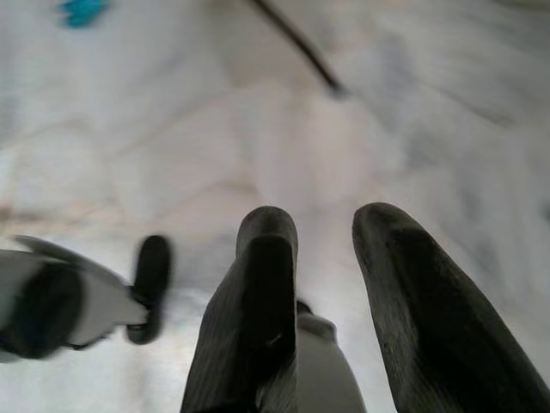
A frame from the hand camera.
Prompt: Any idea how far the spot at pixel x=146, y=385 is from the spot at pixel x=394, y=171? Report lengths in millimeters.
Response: 589 mm

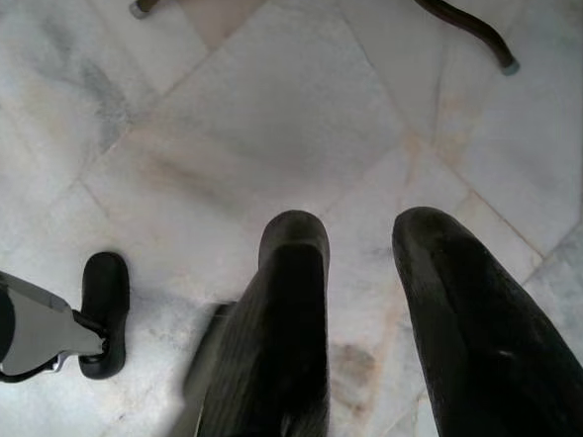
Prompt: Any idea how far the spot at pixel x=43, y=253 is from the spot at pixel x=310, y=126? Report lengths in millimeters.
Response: 475 mm

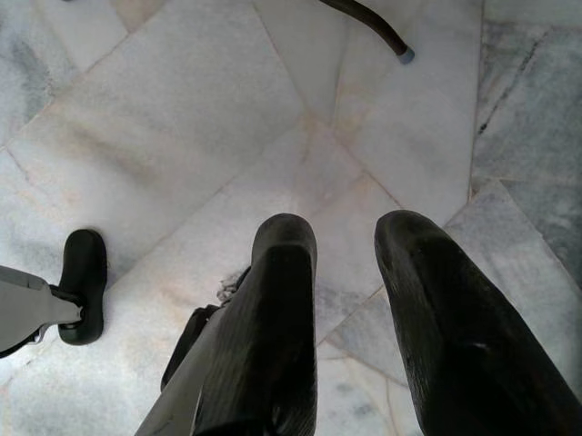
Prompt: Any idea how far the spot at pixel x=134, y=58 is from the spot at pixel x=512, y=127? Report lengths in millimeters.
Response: 698 mm

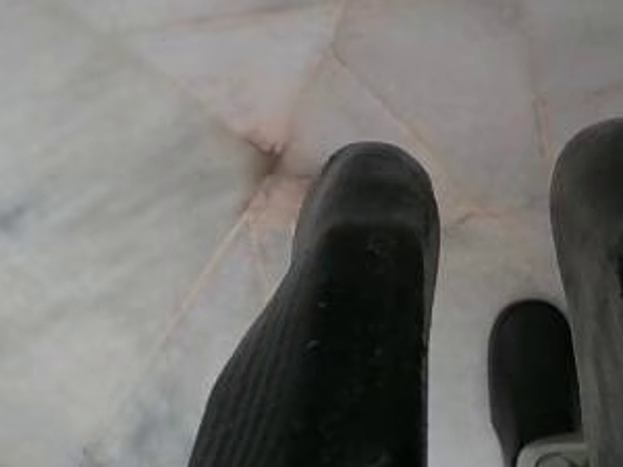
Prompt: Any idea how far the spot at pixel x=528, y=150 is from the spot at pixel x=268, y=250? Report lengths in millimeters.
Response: 220 mm

